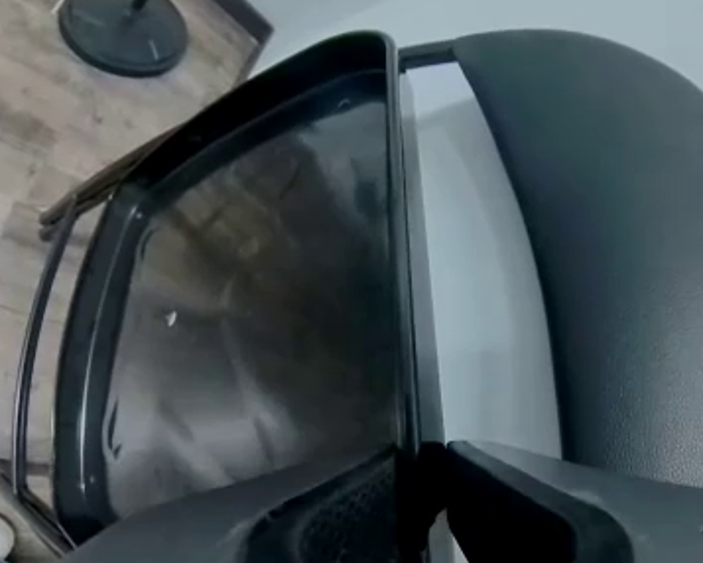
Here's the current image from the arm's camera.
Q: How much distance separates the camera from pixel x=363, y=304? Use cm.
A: 15.6 cm
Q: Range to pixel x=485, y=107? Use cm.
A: 18.3 cm
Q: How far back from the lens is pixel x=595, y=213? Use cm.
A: 12.8 cm
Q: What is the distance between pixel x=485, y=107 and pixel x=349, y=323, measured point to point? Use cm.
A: 17.7 cm
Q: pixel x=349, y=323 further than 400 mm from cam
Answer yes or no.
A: no
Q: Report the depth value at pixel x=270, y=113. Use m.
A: 0.249 m
